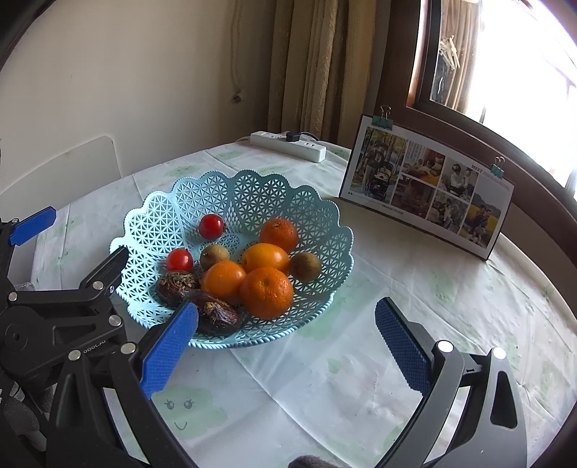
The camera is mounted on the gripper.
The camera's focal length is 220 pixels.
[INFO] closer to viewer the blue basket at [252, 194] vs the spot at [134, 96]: blue basket at [252, 194]
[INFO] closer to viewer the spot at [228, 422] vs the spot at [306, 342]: spot at [228, 422]
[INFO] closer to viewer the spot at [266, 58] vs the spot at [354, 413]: spot at [354, 413]
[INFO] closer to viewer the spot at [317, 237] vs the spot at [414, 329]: spot at [414, 329]
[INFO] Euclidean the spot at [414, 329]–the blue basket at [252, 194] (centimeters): 23.1
